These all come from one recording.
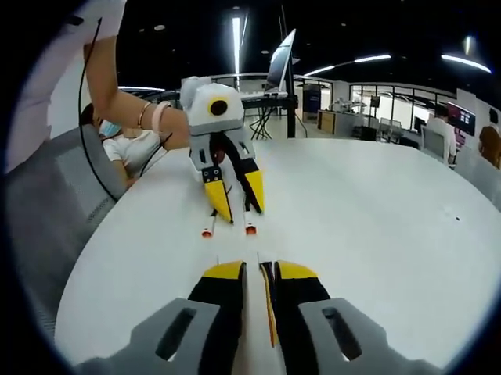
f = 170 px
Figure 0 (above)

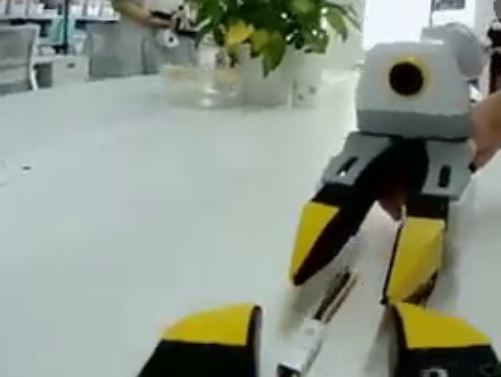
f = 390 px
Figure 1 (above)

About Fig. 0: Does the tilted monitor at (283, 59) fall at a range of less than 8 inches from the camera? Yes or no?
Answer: No
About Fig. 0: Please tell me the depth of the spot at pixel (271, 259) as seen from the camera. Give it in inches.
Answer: Around 5.2 inches.
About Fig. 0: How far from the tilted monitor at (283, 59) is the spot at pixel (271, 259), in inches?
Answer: Roughly 23.4 inches.
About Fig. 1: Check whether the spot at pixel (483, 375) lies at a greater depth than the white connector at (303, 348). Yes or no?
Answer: No
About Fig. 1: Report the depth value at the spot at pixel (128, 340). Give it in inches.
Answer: I'd say 7.1 inches.
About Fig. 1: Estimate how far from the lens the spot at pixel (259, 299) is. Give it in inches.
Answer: The spot at pixel (259, 299) sits about 8.5 inches away.
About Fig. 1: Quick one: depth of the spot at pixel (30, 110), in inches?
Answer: Roughly 27.9 inches from the viewpoint.
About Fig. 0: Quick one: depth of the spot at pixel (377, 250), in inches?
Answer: Estimated at 4.9 inches.
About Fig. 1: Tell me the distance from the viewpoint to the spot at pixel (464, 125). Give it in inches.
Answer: That's 8.6 inches.
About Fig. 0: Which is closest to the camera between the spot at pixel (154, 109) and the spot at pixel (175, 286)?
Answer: The closer one is the spot at pixel (175, 286).
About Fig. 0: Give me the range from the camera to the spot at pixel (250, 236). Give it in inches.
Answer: I'd estimate 6.2 inches.
